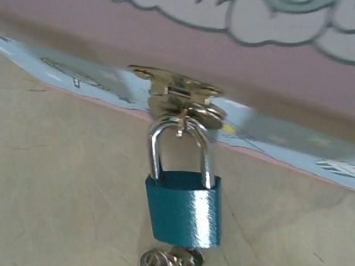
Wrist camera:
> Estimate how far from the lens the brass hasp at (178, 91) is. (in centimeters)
8.6 cm
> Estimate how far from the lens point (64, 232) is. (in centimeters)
14.0 cm
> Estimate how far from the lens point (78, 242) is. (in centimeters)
13.8 cm
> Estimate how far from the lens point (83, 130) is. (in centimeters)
15.0 cm
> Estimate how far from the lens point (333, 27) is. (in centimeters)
6.6 cm
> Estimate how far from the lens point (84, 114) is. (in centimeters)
15.2 cm
